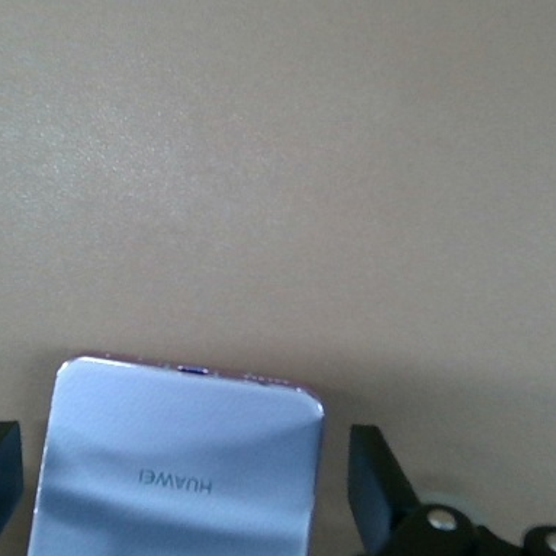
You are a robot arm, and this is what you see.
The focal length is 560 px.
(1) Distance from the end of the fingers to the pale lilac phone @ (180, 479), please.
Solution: Roughly 1.6 cm
